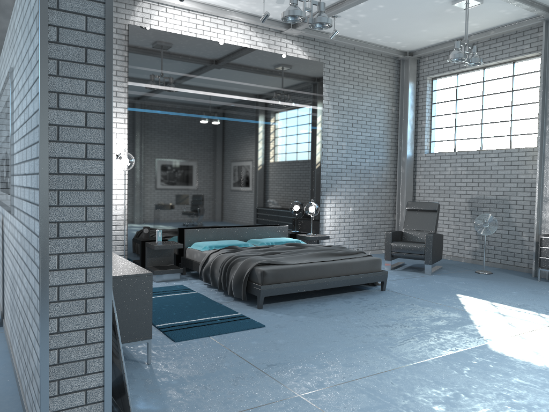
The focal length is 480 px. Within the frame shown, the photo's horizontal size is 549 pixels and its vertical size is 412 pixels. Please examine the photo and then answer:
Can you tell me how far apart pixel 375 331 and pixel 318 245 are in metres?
2.59

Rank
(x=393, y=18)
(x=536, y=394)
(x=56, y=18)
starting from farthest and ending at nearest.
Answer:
(x=393, y=18) → (x=536, y=394) → (x=56, y=18)

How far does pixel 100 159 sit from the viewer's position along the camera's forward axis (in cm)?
222

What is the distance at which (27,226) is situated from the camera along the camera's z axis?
2568 millimetres

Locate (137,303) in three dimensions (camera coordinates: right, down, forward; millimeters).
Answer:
(-989, 702, 3431)

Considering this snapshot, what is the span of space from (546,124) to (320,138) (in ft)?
11.5

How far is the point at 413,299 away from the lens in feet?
18.8

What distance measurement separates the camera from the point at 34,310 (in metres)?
2.35

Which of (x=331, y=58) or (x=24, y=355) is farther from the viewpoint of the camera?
(x=331, y=58)

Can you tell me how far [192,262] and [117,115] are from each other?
2296 mm

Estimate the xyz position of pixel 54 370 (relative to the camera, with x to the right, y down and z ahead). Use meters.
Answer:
(-1.00, 0.75, 2.15)

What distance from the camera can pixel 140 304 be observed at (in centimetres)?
344

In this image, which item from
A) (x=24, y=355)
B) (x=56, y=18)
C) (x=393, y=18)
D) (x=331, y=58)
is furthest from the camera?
(x=331, y=58)

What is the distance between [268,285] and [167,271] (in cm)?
193

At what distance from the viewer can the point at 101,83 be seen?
220 cm

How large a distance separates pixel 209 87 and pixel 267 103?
41.0 inches

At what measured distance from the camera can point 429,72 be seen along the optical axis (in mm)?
9243

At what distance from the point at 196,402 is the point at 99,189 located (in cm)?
150

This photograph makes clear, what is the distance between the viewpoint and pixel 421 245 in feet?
24.2

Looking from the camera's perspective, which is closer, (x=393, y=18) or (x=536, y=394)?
(x=536, y=394)

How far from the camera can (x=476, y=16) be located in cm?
736

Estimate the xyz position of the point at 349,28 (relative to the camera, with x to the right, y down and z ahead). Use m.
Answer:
(1.27, -3.00, 8.05)
